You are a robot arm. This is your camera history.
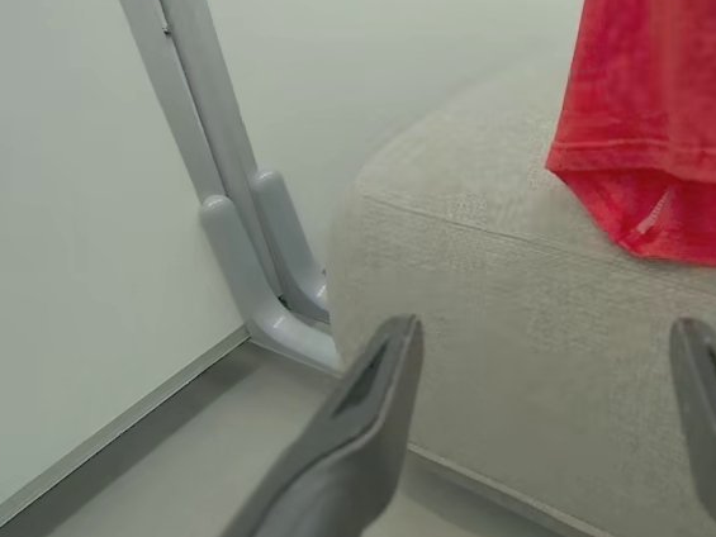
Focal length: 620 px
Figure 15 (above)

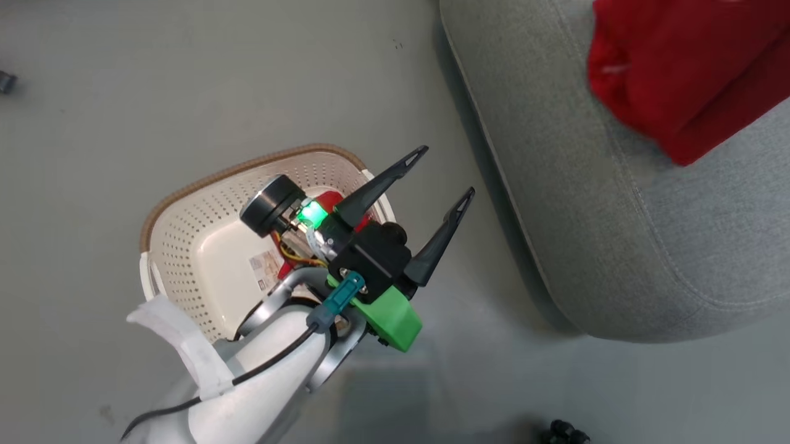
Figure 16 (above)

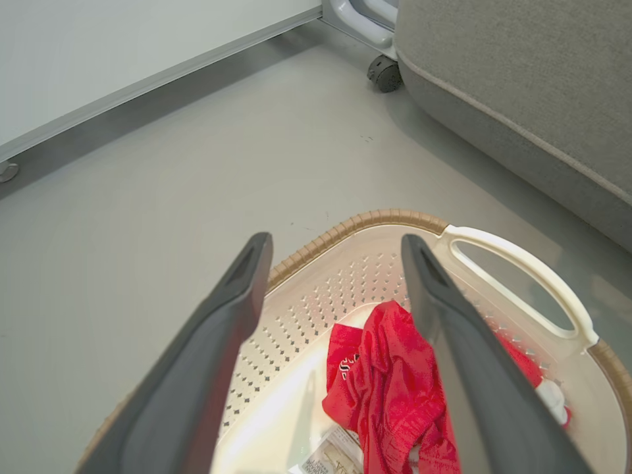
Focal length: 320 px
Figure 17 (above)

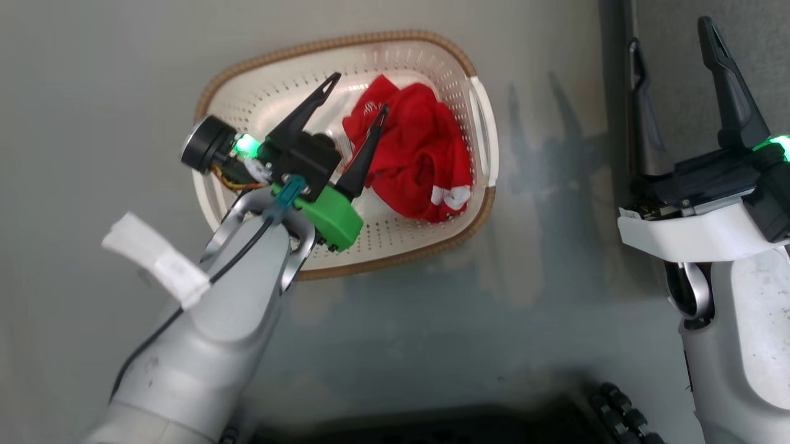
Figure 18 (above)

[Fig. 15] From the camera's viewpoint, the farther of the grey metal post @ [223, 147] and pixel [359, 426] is the grey metal post @ [223, 147].
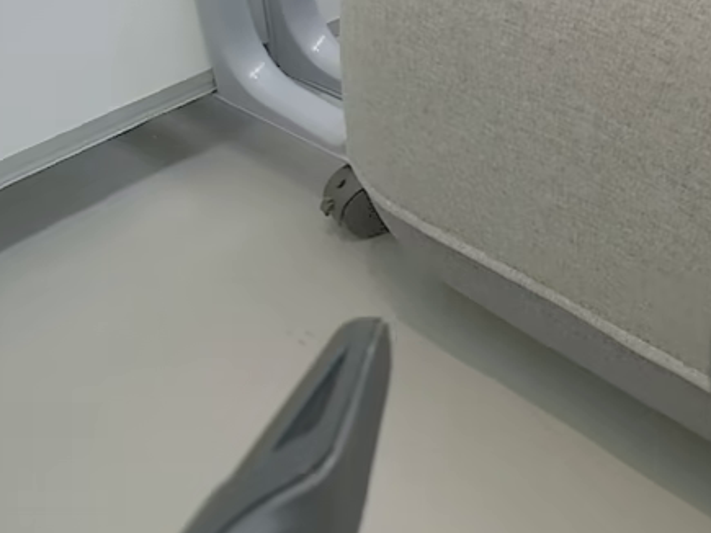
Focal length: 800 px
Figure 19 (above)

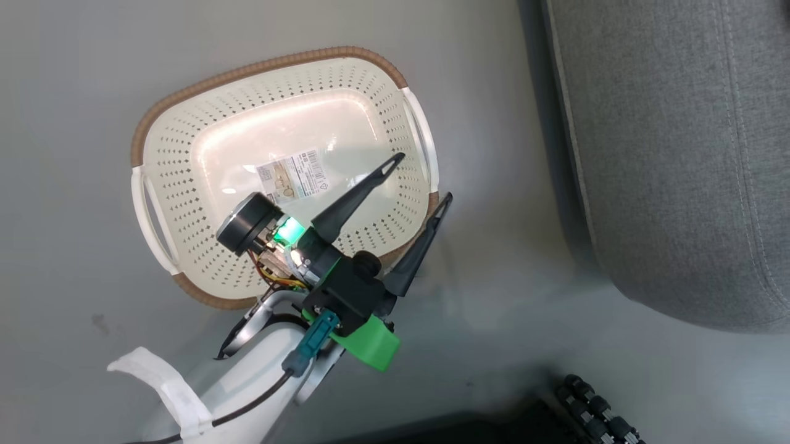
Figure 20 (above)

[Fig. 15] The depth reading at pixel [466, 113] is 486mm.
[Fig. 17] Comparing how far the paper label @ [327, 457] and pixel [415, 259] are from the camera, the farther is the paper label @ [327, 457].
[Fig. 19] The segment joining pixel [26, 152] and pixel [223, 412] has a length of 256mm.
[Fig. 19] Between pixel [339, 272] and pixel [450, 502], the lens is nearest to pixel [450, 502].
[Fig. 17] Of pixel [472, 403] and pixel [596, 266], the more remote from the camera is pixel [596, 266].
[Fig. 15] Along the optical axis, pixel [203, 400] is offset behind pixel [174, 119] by 131mm.
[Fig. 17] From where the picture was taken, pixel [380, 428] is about 243mm away.
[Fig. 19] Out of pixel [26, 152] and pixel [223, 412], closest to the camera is pixel [223, 412].
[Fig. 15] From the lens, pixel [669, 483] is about 330mm away.
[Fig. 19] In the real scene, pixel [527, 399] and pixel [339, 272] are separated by 184mm, point to point.
